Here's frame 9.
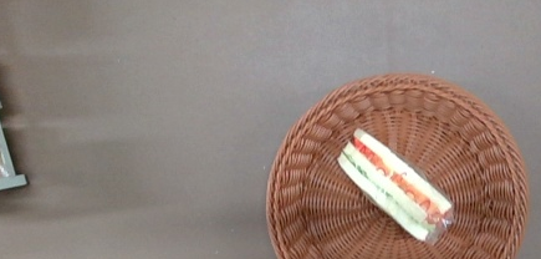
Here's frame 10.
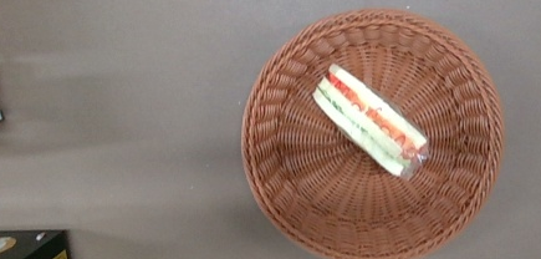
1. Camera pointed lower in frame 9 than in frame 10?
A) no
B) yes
A) no
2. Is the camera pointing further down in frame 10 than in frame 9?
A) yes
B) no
A) yes
